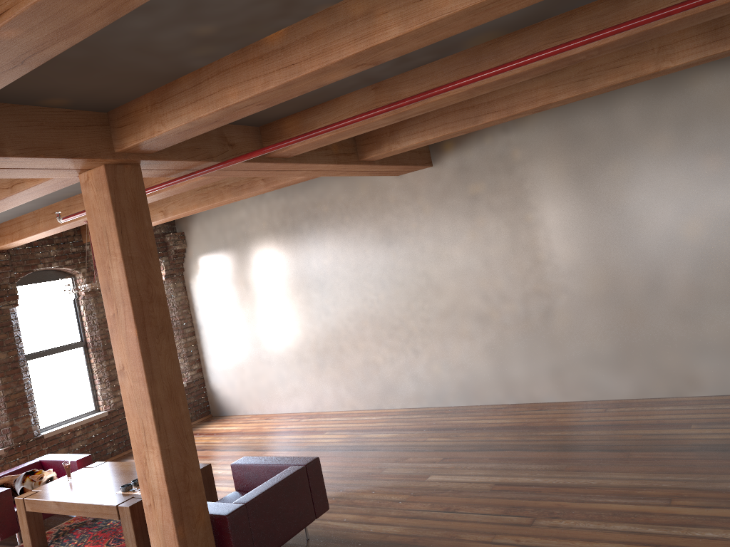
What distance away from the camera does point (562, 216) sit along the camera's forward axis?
7214 mm

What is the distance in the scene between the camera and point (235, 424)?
962 centimetres

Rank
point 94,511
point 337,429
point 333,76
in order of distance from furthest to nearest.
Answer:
point 337,429 → point 94,511 → point 333,76

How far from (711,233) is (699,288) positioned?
0.58m

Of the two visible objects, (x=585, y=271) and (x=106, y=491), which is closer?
(x=106, y=491)

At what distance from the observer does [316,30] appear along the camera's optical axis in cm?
315

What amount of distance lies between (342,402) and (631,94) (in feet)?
18.2

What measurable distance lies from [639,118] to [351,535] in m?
5.02

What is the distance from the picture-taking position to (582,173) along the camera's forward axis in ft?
23.1

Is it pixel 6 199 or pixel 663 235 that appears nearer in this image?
pixel 6 199

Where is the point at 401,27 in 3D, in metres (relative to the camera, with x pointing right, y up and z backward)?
(0.17, 1.00, -2.90)

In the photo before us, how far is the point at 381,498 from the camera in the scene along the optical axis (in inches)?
221

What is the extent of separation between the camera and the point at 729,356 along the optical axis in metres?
6.46

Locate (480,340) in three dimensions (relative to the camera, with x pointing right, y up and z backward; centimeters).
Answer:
(144, -120, -790)

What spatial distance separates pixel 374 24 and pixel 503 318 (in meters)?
5.37

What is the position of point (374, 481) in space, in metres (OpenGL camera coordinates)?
(0.09, -2.28, -6.08)

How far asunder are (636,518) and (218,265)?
7363 millimetres

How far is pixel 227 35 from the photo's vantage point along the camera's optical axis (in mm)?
3197

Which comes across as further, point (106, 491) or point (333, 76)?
point (106, 491)

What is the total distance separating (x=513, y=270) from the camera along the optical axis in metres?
7.58

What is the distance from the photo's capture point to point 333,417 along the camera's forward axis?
29.2ft

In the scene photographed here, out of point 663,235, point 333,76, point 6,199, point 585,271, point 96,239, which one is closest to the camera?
point 333,76

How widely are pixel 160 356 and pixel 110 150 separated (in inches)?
54.8
